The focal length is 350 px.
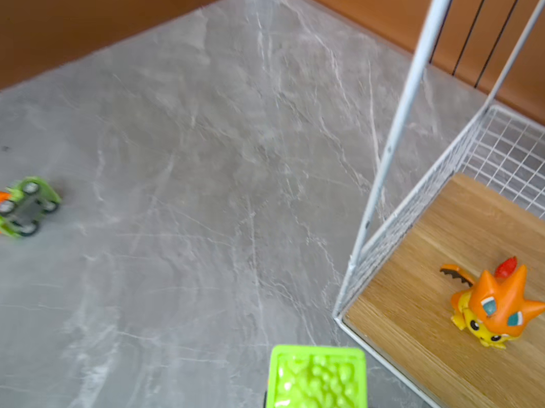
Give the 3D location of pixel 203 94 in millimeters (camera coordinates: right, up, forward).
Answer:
(-76, 116, 422)

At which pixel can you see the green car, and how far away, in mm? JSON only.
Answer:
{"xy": [316, 391], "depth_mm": 82}

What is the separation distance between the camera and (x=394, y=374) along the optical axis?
230 mm

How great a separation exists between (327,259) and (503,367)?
0.485 feet

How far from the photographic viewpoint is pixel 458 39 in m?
0.45

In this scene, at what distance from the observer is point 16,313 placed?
274mm

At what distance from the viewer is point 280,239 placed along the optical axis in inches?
11.88

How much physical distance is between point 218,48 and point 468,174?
34.4 cm

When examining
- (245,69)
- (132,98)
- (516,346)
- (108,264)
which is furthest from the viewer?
(245,69)

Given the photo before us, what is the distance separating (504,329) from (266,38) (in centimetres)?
43.9

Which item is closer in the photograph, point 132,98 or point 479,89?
point 132,98

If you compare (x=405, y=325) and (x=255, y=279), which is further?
(x=255, y=279)

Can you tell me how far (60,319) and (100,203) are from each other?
10.1 centimetres

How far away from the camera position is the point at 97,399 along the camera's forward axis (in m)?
0.23

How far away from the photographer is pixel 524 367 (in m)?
0.21

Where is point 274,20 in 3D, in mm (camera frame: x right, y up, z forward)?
(7, 246, 520)

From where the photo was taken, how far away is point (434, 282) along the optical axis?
0.26 metres

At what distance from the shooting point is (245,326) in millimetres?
258
